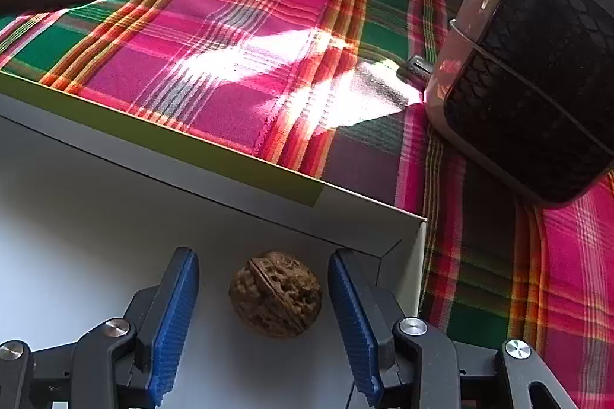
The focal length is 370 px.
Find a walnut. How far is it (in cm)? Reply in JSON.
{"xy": [274, 293], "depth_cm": 10.6}
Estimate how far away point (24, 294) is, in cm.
11.2
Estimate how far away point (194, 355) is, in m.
0.112
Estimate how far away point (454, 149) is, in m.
0.185
